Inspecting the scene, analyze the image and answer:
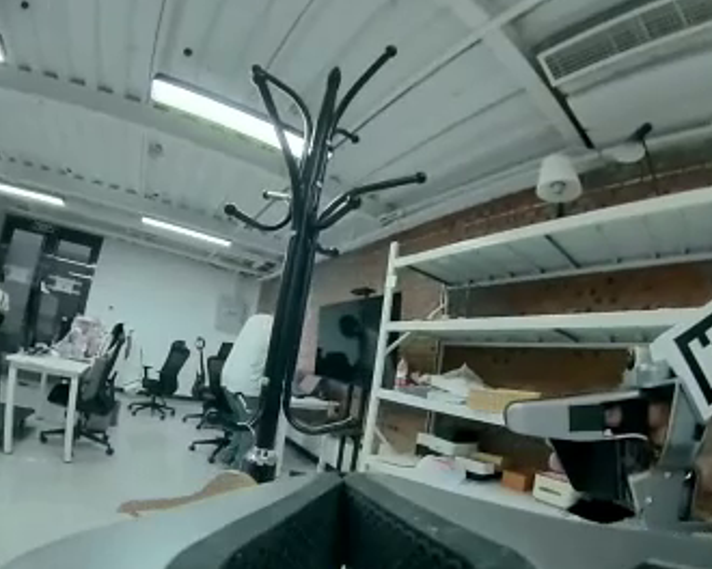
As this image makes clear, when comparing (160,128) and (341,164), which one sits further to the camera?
(341,164)

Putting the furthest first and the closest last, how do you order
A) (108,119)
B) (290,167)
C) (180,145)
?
1. (180,145)
2. (108,119)
3. (290,167)

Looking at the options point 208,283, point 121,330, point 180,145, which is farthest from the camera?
point 208,283

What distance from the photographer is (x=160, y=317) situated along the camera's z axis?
476.5 centimetres

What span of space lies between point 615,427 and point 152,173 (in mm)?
4201

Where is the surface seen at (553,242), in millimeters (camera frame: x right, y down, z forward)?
(959, -218, 1471)

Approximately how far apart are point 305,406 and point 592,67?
313.1cm

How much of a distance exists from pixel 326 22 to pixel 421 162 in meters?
1.411

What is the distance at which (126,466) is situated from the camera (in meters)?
2.013

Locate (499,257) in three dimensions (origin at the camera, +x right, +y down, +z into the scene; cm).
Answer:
(81.1, -16.1, 177.8)

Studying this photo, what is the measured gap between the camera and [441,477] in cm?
148.6

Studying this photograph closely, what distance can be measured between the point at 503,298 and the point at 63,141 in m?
4.385

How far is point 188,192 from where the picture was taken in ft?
12.043

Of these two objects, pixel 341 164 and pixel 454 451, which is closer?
pixel 454 451

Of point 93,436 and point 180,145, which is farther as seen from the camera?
point 180,145

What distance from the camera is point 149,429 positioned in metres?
3.075

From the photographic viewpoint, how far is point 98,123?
2.360 metres

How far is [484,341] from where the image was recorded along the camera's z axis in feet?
6.961

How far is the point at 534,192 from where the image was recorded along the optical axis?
217.7 centimetres

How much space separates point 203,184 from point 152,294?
7.998 ft

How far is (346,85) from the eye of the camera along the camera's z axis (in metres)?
1.996

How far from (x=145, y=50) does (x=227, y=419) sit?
3.095m

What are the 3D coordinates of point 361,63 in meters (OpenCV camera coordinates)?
(0.049, -1.350, 1.806)
